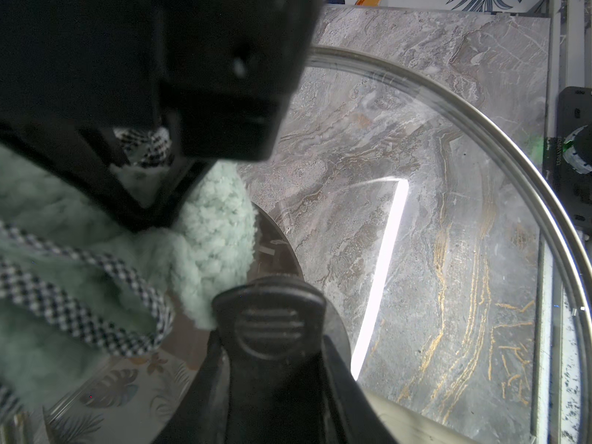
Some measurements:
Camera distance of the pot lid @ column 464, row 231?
Roughly 34.4 cm
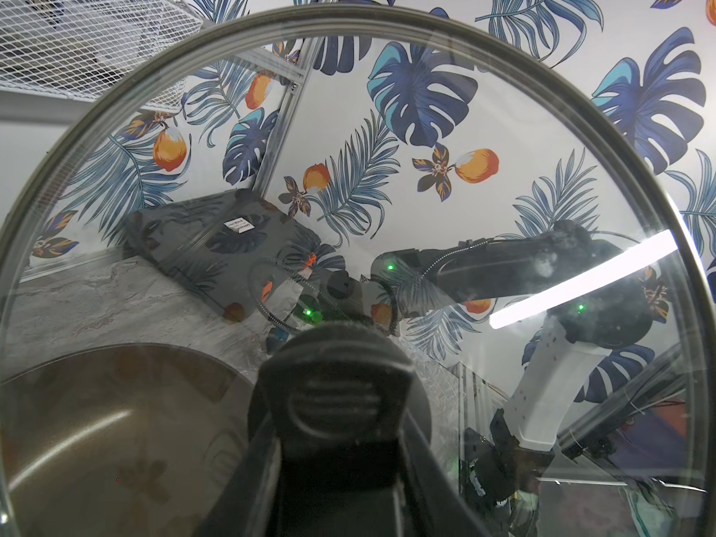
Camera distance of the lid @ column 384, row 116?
Roughly 70.3 cm
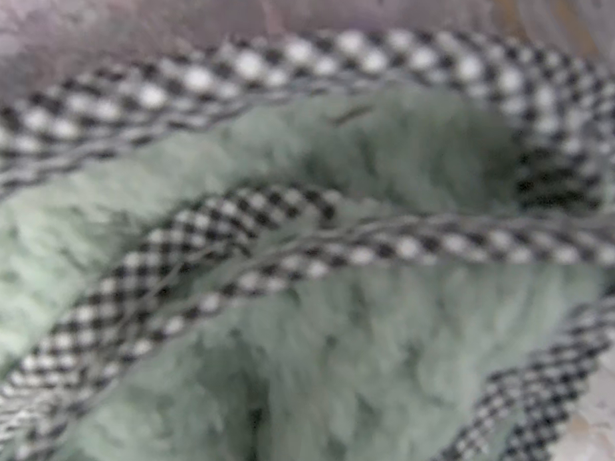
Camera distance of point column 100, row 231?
Roughly 6.5 cm
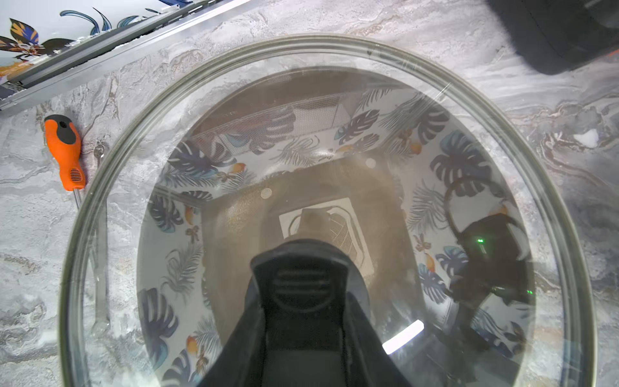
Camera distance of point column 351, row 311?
Roughly 8.0 cm
